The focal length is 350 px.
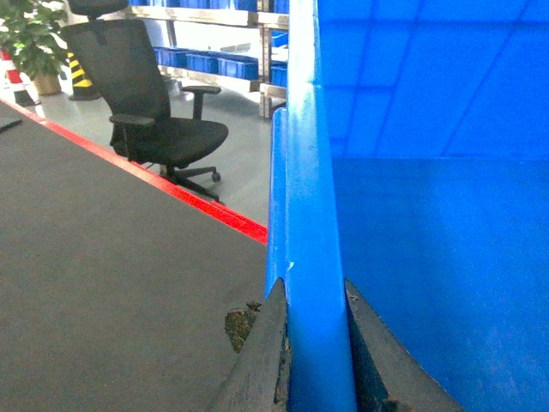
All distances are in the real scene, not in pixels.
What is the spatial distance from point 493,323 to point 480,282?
3.0 centimetres

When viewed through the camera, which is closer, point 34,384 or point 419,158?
point 419,158

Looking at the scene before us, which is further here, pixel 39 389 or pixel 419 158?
pixel 39 389

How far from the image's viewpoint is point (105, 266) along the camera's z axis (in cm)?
53.1

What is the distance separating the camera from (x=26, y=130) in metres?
0.97

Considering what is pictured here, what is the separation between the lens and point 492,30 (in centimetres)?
22.0

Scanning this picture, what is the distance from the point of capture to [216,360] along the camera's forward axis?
0.40 metres

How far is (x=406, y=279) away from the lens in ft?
0.86

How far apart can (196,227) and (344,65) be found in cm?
44.3

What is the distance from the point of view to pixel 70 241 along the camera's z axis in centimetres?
58.0

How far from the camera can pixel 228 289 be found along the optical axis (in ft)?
1.61

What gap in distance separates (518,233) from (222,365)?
32.6 centimetres

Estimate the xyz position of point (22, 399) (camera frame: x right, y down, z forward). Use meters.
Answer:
(-0.271, 0.195, 0.362)

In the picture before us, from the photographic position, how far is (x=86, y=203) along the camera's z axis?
681mm

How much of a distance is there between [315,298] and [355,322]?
12mm

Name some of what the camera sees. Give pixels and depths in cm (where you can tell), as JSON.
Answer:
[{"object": "black office chair", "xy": [155, 112]}, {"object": "dark mat", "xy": [104, 284], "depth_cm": 49.9}]

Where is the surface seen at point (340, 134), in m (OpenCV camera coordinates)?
(0.049, -0.067, 0.294)

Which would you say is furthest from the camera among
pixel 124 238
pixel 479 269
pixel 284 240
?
pixel 124 238
